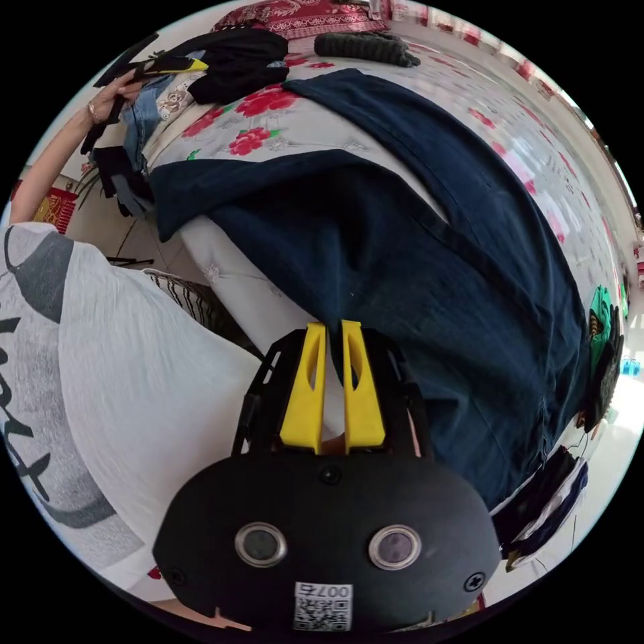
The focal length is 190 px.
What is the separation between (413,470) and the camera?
0.139ft

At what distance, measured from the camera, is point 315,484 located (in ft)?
0.137

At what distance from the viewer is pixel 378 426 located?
0.206 ft

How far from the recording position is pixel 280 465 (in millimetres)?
46

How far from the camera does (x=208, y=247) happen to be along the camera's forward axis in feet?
0.828

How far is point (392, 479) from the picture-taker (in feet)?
0.135
